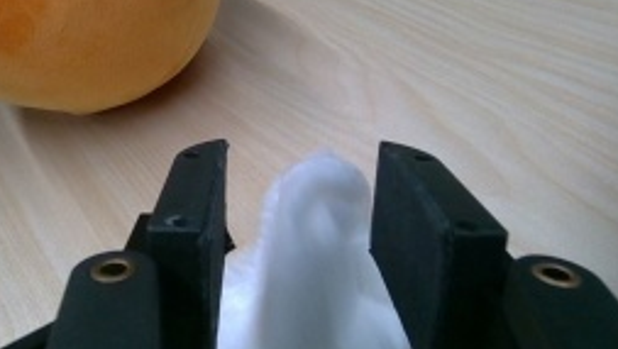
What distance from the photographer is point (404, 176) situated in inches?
3.56

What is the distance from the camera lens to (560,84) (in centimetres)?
21.1

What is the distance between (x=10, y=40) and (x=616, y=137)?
21.0 cm

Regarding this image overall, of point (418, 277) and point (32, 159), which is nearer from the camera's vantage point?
point (418, 277)

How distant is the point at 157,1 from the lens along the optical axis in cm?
18.1

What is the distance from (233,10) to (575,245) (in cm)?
19.3

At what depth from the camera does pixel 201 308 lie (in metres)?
0.07

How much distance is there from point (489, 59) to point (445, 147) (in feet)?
0.17

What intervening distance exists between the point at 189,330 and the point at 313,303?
0.07 m

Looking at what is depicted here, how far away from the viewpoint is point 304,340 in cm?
13.7

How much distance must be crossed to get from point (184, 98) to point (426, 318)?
7.01 inches

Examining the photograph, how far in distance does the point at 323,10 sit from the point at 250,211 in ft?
0.41

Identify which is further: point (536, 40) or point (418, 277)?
point (536, 40)

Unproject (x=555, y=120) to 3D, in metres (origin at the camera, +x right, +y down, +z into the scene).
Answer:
(0.087, -0.020, 0.199)

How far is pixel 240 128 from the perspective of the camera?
0.709 feet

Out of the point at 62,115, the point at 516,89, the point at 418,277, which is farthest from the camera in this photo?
the point at 62,115

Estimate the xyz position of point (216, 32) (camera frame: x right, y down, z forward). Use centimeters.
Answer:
(-4.7, -7.2, 26.4)

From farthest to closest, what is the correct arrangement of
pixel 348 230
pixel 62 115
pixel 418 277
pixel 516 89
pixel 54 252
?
pixel 62 115
pixel 516 89
pixel 54 252
pixel 348 230
pixel 418 277

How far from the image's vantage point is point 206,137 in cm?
21.5

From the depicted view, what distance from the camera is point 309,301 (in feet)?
0.47

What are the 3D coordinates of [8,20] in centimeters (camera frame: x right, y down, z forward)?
(-10.2, -5.2, 16.7)

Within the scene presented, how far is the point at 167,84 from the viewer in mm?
241

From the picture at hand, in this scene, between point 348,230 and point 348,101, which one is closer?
point 348,230
